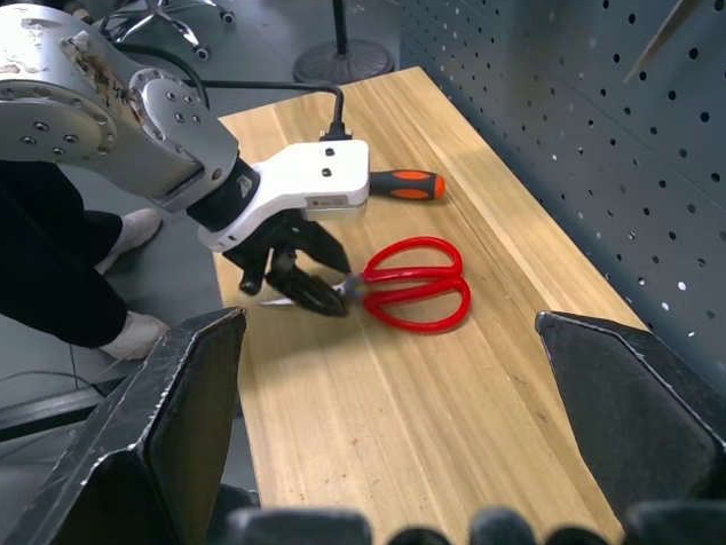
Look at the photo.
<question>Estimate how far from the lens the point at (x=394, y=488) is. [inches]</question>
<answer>I'd estimate 10 inches.</answer>
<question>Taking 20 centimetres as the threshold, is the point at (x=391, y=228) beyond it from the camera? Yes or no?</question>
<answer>Yes</answer>
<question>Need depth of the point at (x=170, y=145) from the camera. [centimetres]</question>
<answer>The point at (x=170, y=145) sits about 22 centimetres away.</answer>
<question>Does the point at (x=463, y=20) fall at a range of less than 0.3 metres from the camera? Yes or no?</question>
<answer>No</answer>
